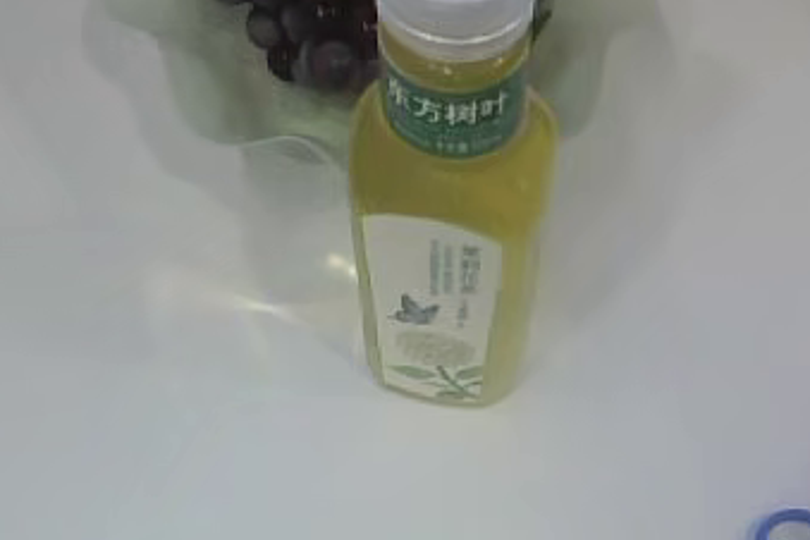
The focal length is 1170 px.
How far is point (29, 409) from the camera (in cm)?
44.7
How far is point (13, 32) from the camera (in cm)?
51.5
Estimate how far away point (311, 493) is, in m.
0.443
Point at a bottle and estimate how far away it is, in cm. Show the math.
Position in the image: (452, 146)
Edge pixels: (350, 156), (553, 156)
Apparent size = 553 − 350 = 203 px
Physical size ≈ 6.0 cm
Depth = focal length × physical size ÷ apparent size = 1170 × 6.0 ÷ 203 = 34.6 cm
